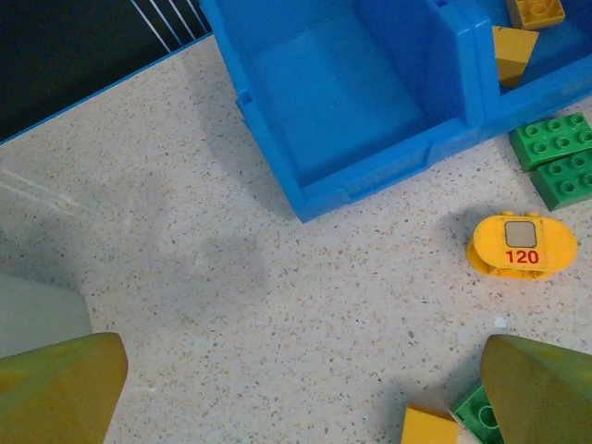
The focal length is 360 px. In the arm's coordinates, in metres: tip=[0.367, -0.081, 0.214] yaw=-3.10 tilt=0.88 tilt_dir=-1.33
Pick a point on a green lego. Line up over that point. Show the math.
Green lego: pixel (472, 409)
Going straight down, the gripper lands at: (363, 363)
Offset right in the picture ≈ 0.070 m
Offset up in the picture ≈ -0.029 m
Picture right, in the arm's axes = (cos(yaw), sin(yaw)) = (cos(-3.10), sin(-3.10)) = (-0.999, -0.042)
Picture up, in the arm's axes = (-sin(yaw), cos(yaw)) = (0.042, -0.999)
Move = offset right × picture right + offset up × picture up = 0.070 × (-0.999, -0.042) + (-0.029) × (0.042, -0.999) = (-0.071, 0.026) m
New position = tip + move = (0.367, -0.081) + (-0.071, 0.026) = (0.296, -0.055) m
Length of the move = √((-0.071)² + 0.026²) = 0.076 m
Lined up to begin with (within 0.02 m)? 0.076 ≥ 0.02, so no
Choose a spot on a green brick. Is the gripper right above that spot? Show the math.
Green brick: pixel (541, 142)
Going straight down, the gripper lands at: (363, 363)
Offset right in the picture ≈ 0.148 m
Offset up in the picture ≈ 0.157 m
Picture right, in the arm's axes = (cos(yaw), sin(yaw)) = (cos(-3.10), sin(-3.10)) = (-0.999, -0.042)
Picture up, in the arm's axes = (-sin(yaw), cos(yaw)) = (0.042, -0.999)
Move = offset right × picture right + offset up × picture up = 0.148 × (-0.999, -0.042) + 0.157 × (0.042, -0.999) = (-0.141, -0.163) m
New position = tip + move = (0.367, -0.081) + (-0.141, -0.163) = (0.226, -0.244) m
Length of the move = √((-0.141)² + (-0.163)²) = 0.216 m
Lined up (within 0.02 m)? 0.216 ≥ 0.02, so no
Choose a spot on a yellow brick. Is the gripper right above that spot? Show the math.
Yellow brick: pixel (514, 43)
Going straight down, the gripper lands at: (363, 363)
Offset right in the picture ≈ 0.142 m
Offset up in the picture ≈ 0.242 m
Picture right, in the arm's axes = (cos(yaw), sin(yaw)) = (cos(-3.10), sin(-3.10)) = (-0.999, -0.042)
Picture up, in the arm's axes = (-sin(yaw), cos(yaw)) = (0.042, -0.999)
Move = offset right × picture right + offset up × picture up = 0.142 × (-0.999, -0.042) + 0.242 × (0.042, -0.999) = (-0.132, -0.248) m
New position = tip + move = (0.367, -0.081) + (-0.132, -0.248) = (0.235, -0.329) m
Length of the move = √((-0.132)² + (-0.248)²) = 0.281 m
Lined up (within 0.02 m)? 0.281 ≥ 0.02, so no
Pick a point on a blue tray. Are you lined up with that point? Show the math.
Blue tray: pixel (361, 92)
Going straight down, the gripper lands at: (363, 363)
Offset right in the picture ≈ 0.014 m
Offset up in the picture ≈ 0.249 m
Picture right, in the arm's axes = (cos(yaw), sin(yaw)) = (cos(-3.10), sin(-3.10)) = (-0.999, -0.042)
Picture up, in the arm's axes = (-sin(yaw), cos(yaw)) = (0.042, -0.999)
Move = offset right × picture right + offset up × picture up = 0.014 × (-0.999, -0.042) + 0.249 × (0.042, -0.999) = (-0.004, -0.249) m
New position = tip + move = (0.367, -0.081) + (-0.004, -0.249) = (0.363, -0.330) m
Length of the move = √((-0.004)² + (-0.249)²) = 0.249 m
Lined up (within 0.02 m)? 0.249 ≥ 0.02, so no
